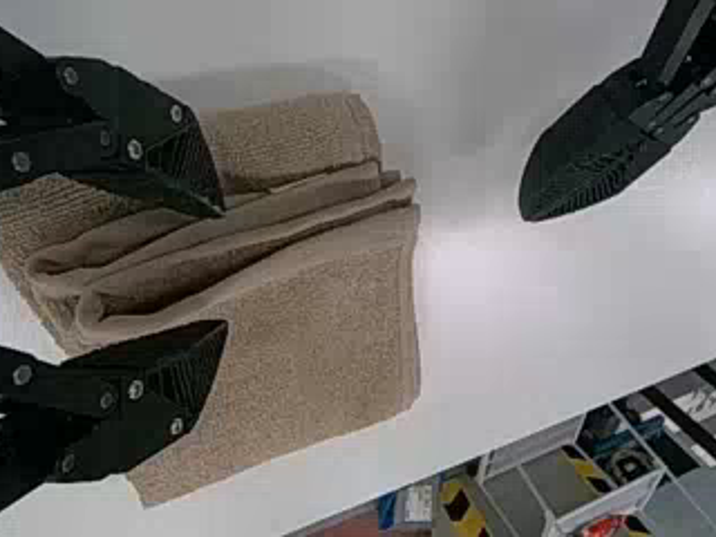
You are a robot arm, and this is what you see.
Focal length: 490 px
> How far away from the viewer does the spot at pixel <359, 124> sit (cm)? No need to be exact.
23 centimetres
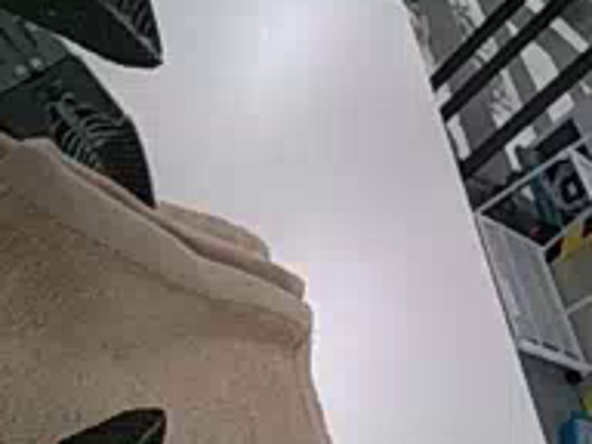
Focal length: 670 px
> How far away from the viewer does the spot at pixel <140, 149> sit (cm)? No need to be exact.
31 centimetres
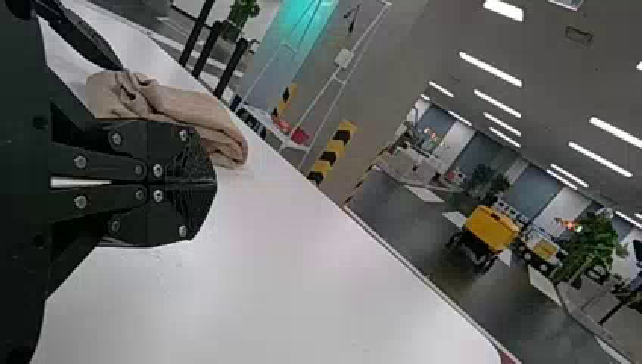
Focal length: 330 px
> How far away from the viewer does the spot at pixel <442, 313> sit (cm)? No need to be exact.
50 centimetres
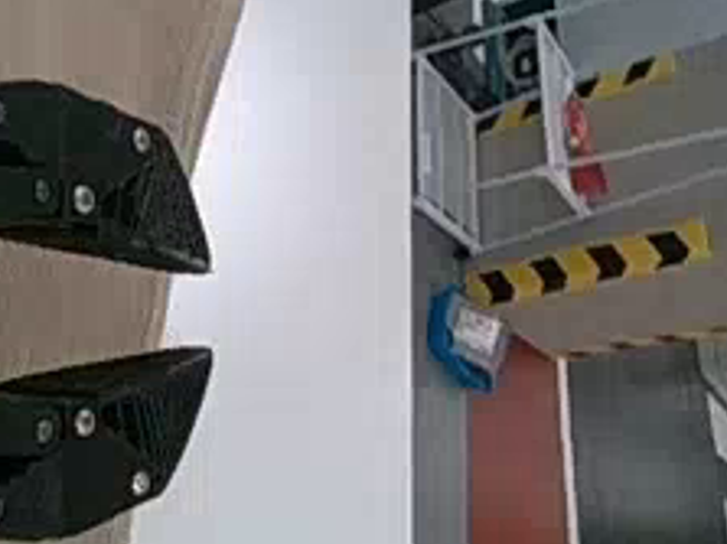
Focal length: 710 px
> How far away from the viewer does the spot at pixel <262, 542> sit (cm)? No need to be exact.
34 centimetres
